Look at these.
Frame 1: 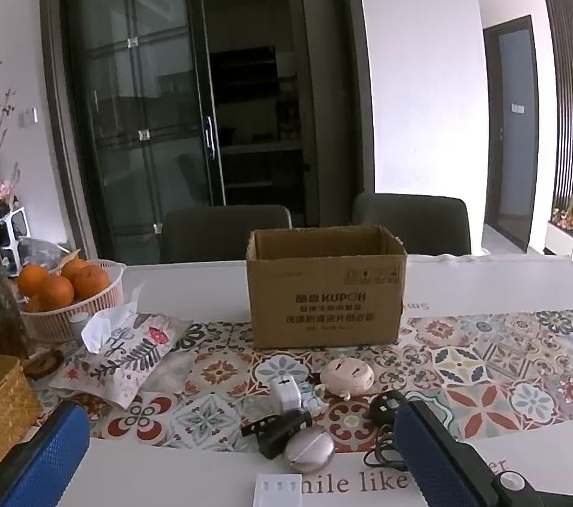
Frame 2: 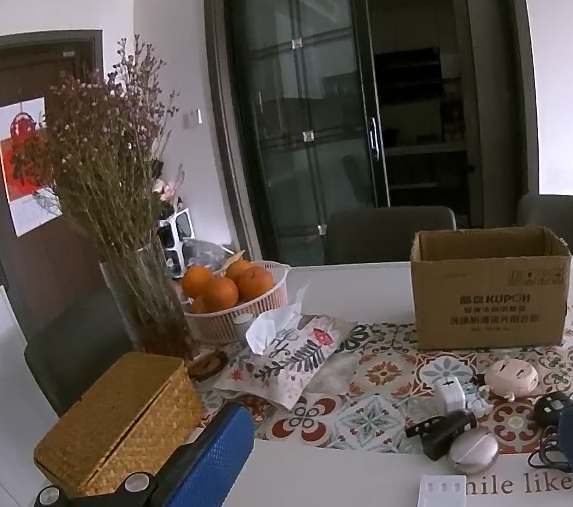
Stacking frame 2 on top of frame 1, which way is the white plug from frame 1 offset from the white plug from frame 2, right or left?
Left
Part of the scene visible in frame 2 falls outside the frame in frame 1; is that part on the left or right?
Left
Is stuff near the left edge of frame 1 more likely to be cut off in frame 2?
No
